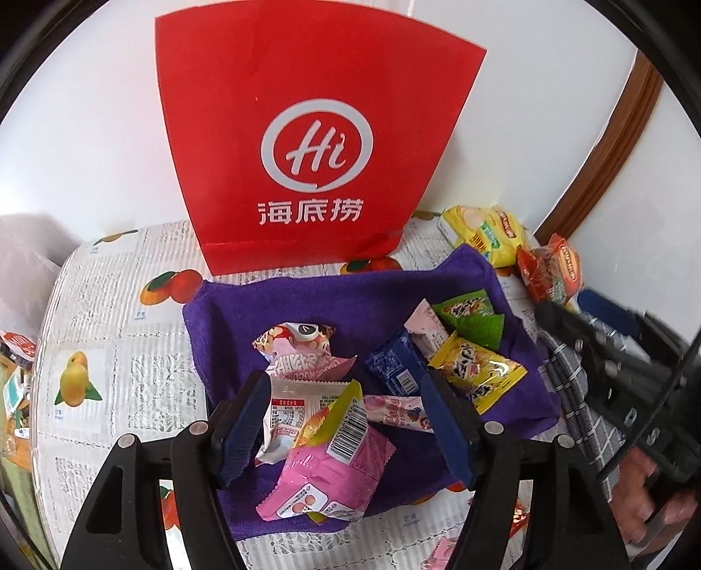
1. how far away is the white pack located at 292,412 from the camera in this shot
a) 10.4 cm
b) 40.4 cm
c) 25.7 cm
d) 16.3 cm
d) 16.3 cm
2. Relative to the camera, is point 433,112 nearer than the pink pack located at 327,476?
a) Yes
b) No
b) No
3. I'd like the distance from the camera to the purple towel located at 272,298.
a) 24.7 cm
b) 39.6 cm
a) 24.7 cm
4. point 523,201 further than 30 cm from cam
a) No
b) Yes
b) Yes
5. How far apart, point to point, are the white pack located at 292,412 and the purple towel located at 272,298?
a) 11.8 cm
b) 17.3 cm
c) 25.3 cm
a) 11.8 cm
